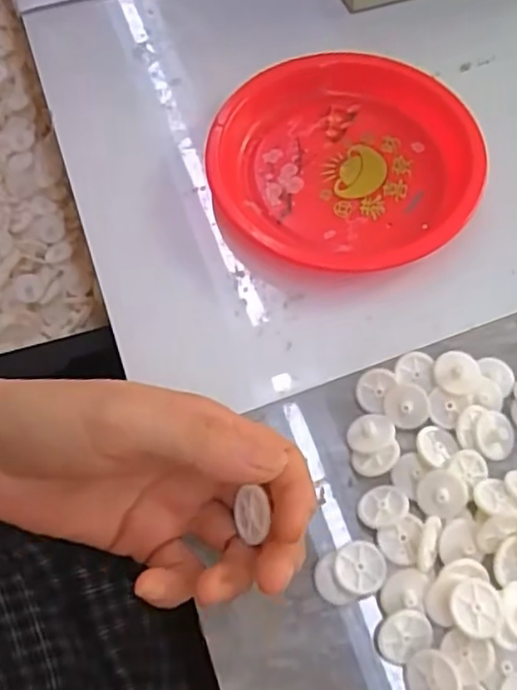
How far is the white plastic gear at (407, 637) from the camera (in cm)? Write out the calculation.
Endpoints: (378, 652), (427, 619)
True size ≈ 2.4 cm
Size in the image = √((427 - 378)² + (652 - 619)²) = 59 px
Focal length ≈ 660 px
Depth = focal length · true size / size in the image = 660 · 2.4 / 59 = 26.8 cm
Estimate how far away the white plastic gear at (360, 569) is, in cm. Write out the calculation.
Endpoints: (360, 540), (360, 599)
True size ≈ 2.5 cm
Size in the image = 599 - 540 = 59 px
Depth = focal length · true size / size in the image = 660 · 2.5 / 59 = 28.0 cm
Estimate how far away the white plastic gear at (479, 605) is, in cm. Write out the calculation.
Endpoints: (475, 578), (475, 639)
True size ≈ 2.5 cm
Size in the image = 639 - 578 = 61 px
Depth = focal length · true size / size in the image = 660 · 2.5 / 61 = 27.0 cm
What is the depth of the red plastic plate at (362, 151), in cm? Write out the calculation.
Endpoints: (205, 164), (487, 164)
True size ≈ 16.1 cm
Size in the image = 487 - 205 = 282 px
Depth = focal length · true size / size in the image = 660 · 16.1 / 282 = 37.7 cm
